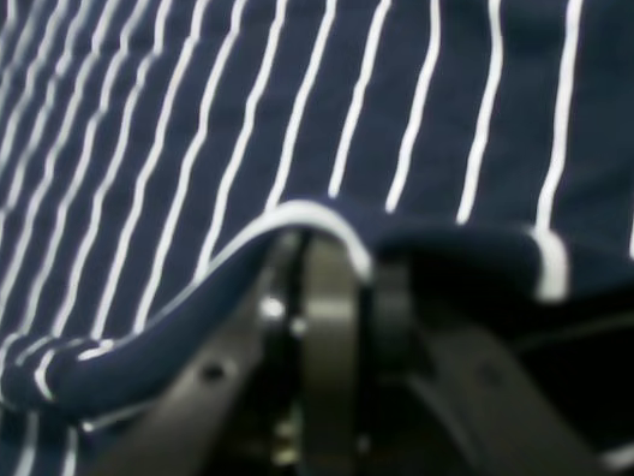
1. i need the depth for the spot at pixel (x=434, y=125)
23.4 cm
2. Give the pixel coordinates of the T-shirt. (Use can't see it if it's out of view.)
(x=479, y=61)
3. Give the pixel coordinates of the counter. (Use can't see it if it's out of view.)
can't see it
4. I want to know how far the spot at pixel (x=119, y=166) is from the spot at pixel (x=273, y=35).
9.5 cm
